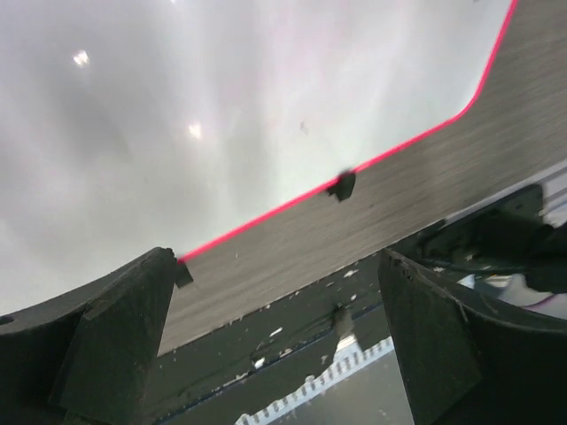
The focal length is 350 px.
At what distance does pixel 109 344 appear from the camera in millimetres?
91

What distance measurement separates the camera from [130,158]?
179 mm

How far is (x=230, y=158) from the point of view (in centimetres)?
21.4

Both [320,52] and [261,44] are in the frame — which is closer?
[261,44]

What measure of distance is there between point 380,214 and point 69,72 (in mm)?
286

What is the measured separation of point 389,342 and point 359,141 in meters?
0.246

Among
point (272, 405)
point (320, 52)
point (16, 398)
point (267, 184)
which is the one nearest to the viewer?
point (16, 398)

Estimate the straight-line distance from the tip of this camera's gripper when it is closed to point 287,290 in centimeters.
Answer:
18.6

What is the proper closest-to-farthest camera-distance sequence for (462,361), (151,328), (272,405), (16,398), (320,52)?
(16,398)
(462,361)
(151,328)
(320,52)
(272,405)

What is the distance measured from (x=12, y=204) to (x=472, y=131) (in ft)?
1.324

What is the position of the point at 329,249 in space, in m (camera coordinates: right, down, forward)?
(0.043, 0.033, 0.335)

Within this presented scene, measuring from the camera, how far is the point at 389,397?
416mm

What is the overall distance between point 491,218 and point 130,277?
402 mm

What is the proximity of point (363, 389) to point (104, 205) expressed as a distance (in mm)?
346

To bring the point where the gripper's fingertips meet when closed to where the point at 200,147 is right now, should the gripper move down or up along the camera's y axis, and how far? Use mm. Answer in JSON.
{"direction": "up", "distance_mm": 56}

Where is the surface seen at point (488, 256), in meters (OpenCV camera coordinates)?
(0.227, 0.047, 0.384)

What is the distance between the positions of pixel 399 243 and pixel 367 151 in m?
0.130

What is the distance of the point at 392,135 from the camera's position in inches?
11.19

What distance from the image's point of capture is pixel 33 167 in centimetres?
15.7

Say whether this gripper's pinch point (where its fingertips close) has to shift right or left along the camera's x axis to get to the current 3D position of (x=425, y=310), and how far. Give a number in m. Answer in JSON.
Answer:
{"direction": "right", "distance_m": 0.045}

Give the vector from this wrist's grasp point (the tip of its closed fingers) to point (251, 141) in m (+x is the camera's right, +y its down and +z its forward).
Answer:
(-0.017, -0.063, 0.063)

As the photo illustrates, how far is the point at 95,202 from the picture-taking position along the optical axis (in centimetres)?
18.6

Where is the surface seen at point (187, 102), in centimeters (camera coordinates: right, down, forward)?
(-4.9, -5.6, 17.4)

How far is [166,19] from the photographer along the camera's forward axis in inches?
5.63

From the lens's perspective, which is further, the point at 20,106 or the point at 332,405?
the point at 332,405

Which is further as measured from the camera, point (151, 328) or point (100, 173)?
point (100, 173)

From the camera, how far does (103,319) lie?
8.8cm
